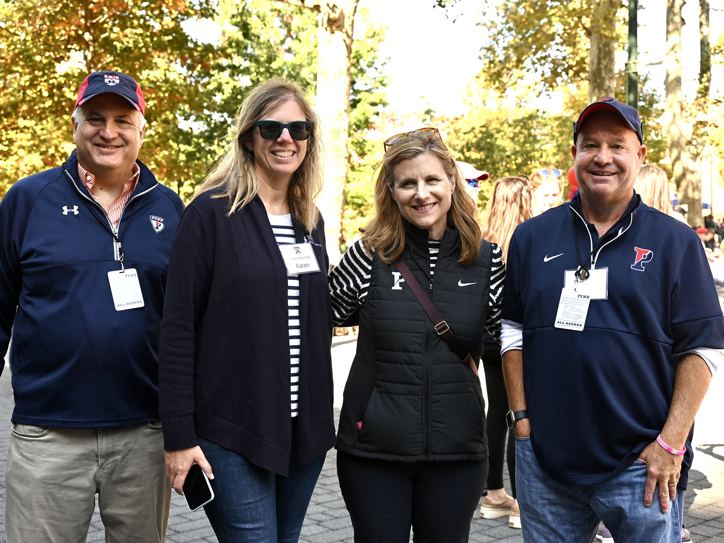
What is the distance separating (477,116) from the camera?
2574 centimetres

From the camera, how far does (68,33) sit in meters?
14.4

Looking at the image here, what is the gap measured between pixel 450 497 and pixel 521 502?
247 millimetres

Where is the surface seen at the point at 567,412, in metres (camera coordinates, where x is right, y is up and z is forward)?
(0.66, -0.45, 2.61)

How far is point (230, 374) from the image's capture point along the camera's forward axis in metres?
2.58

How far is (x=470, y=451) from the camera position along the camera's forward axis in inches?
114

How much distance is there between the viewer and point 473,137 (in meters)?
23.2

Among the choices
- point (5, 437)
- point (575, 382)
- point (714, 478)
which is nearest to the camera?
point (575, 382)

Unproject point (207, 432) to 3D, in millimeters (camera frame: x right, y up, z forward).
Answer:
(-493, -513, 2576)

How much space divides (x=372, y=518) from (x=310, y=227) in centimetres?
106

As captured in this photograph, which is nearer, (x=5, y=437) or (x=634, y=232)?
(x=634, y=232)

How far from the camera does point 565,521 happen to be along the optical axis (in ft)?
8.91

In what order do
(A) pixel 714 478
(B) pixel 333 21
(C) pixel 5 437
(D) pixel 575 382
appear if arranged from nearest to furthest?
(D) pixel 575 382
(A) pixel 714 478
(C) pixel 5 437
(B) pixel 333 21

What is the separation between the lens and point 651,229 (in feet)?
8.51

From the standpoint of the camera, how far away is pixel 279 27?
25.5 metres

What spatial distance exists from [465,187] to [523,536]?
4.30 feet

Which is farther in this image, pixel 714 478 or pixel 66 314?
pixel 714 478

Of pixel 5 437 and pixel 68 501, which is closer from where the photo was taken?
pixel 68 501

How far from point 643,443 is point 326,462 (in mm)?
4216

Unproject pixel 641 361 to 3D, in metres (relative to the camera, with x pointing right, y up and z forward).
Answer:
(0.86, -0.28, 2.51)

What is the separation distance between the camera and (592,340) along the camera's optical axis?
2.55 meters

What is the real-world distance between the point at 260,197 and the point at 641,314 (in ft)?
4.26

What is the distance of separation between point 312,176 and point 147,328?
81 centimetres
